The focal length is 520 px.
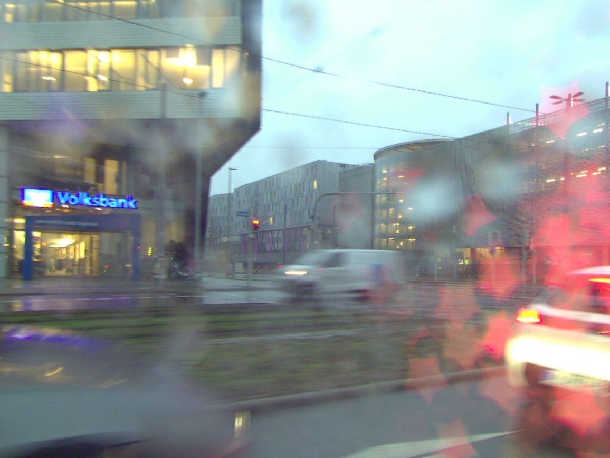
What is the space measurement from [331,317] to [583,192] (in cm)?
7188

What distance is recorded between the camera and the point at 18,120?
28.7 m

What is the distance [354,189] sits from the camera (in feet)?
103

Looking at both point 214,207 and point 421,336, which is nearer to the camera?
point 421,336

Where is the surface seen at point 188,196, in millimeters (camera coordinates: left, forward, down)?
(8040, 35788, -2082)

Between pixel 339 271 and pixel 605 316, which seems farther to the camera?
pixel 339 271

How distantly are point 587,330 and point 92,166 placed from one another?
123 feet

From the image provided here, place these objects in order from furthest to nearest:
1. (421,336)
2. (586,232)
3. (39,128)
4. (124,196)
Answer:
(586,232)
(124,196)
(39,128)
(421,336)

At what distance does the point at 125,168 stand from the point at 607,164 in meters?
29.0

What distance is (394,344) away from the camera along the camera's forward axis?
7.98 metres

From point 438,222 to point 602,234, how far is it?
44.4 metres

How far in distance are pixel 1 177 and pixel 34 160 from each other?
4728mm

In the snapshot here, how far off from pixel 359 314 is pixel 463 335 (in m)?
4.03

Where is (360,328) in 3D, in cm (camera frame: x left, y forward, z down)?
(-106, 982, 183)

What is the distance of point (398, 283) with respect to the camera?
20.6 metres

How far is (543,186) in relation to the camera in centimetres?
7767

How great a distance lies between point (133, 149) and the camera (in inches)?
1367

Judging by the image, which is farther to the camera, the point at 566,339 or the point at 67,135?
the point at 67,135

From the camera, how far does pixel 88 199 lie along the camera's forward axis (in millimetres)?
32791

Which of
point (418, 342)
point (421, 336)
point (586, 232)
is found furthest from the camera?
point (586, 232)

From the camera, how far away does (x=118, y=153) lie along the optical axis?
35520 mm

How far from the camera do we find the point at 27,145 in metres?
31.1

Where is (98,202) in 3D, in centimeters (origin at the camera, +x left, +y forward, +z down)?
(1309, 3308, -163)
